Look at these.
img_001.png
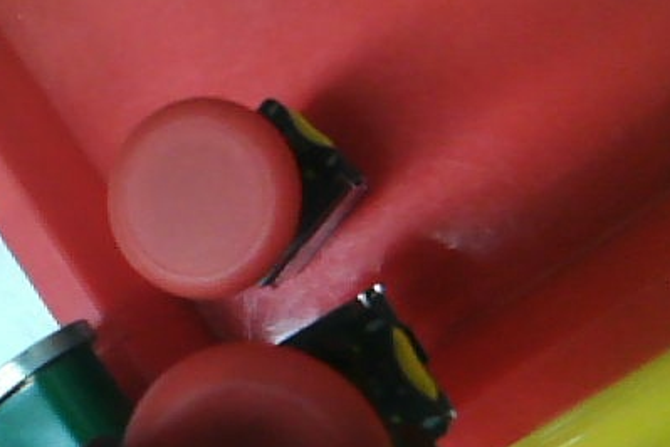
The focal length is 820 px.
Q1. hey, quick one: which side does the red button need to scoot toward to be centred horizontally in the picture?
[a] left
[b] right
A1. [b] right

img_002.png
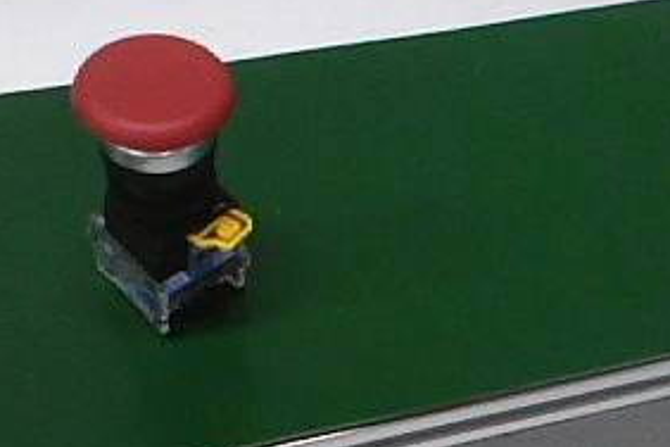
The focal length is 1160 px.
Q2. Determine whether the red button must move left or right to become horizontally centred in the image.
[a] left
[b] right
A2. [b] right

